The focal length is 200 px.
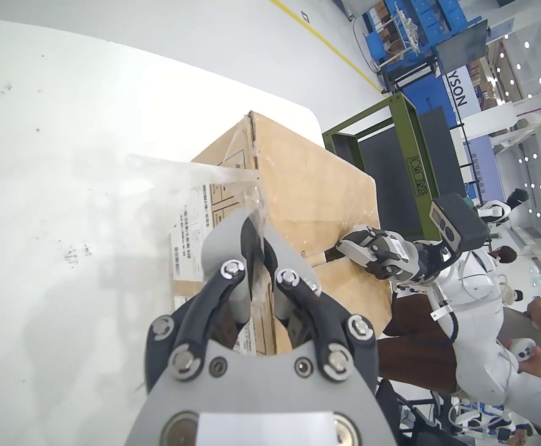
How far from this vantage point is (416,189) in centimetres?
77.6

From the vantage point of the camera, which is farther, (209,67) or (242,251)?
(209,67)

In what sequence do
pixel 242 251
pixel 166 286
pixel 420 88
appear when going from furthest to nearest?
pixel 420 88, pixel 166 286, pixel 242 251

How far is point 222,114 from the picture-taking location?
1.175 feet

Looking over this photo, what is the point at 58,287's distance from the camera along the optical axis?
191 mm

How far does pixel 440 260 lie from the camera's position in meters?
0.29

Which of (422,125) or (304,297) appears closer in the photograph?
(304,297)

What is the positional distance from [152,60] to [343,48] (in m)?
3.65

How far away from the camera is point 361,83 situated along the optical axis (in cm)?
302.4

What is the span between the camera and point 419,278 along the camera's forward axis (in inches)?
11.71

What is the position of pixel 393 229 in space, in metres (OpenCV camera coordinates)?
(0.805, 0.028, 1.227)

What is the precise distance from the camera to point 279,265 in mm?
95

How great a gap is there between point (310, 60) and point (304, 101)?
652 millimetres

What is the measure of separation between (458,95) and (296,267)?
6206mm

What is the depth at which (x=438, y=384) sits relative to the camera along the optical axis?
2.101ft

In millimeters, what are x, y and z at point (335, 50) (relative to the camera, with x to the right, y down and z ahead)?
(961, -2315, 2543)

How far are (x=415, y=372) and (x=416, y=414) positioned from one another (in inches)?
34.63

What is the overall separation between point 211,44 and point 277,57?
668 millimetres

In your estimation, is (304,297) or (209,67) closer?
(304,297)

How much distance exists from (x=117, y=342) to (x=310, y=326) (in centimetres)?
25.0

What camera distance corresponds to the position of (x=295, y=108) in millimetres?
517

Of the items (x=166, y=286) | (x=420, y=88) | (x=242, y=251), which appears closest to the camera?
(x=242, y=251)

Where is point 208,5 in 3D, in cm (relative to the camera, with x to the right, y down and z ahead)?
(-35.6, -141.7, 119.6)
